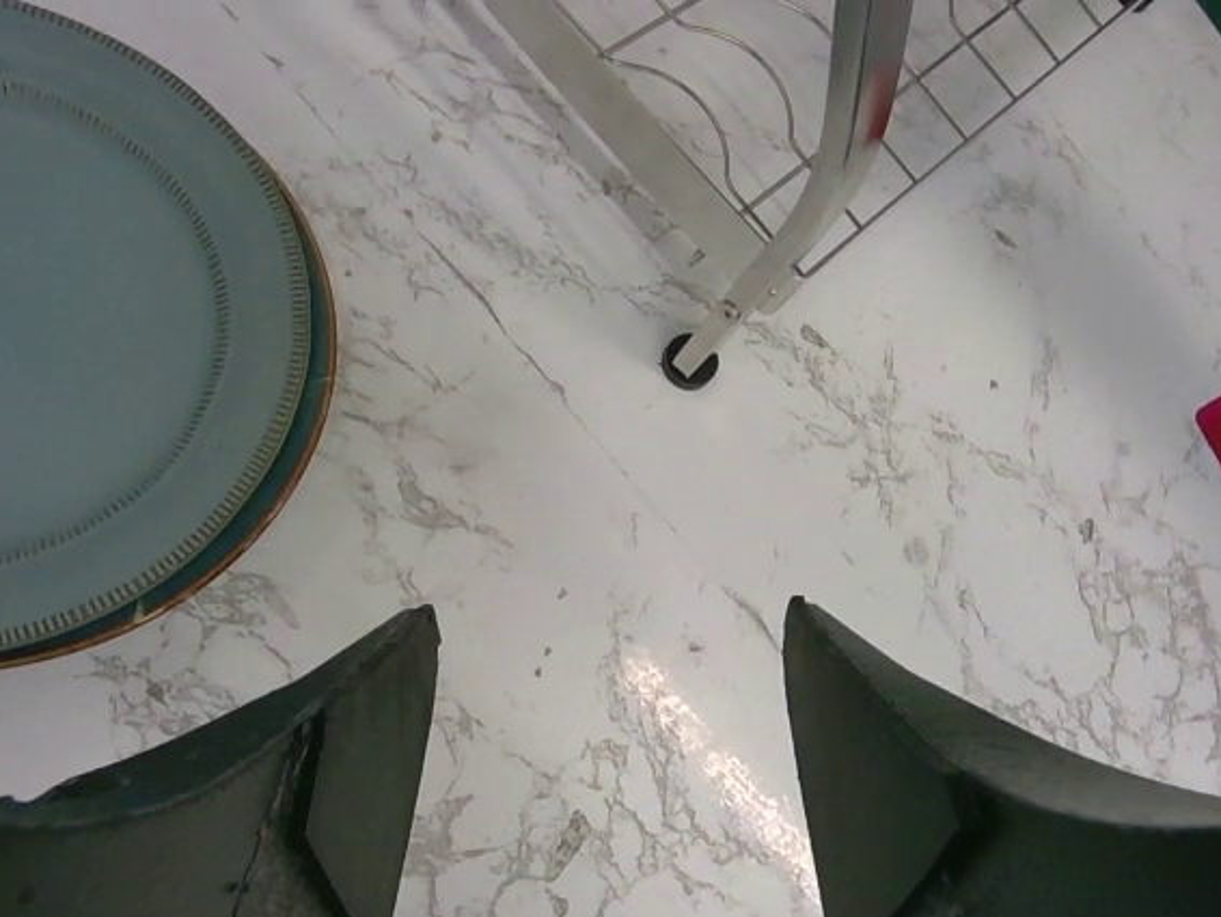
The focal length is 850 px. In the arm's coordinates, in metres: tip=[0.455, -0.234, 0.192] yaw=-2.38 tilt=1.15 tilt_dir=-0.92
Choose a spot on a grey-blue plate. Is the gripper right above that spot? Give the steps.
Grey-blue plate: pixel (113, 296)
Spot straight below the gripper: (504, 689)
Error right in the picture: about -0.140 m
Error up in the picture: about 0.128 m
Picture right, in the arm's axes = (cos(yaw), sin(yaw)) = (cos(-2.38), sin(-2.38)) = (-0.724, -0.690)
Picture up, in the arm's axes = (-sin(yaw), cos(yaw)) = (0.690, -0.724)
Move = error right * picture right + error up * picture up = -0.140 * (-0.724, -0.690) + 0.128 * (0.690, -0.724) = (0.190, 0.004) m
Goal = tip + move = (0.455, -0.234) + (0.190, 0.004) = (0.645, -0.230) m
Distance to move = sqrt(0.190^2 + 0.004^2) = 0.190 m
Lined up (within 0.02 m)? 0.190 >= 0.02, so no
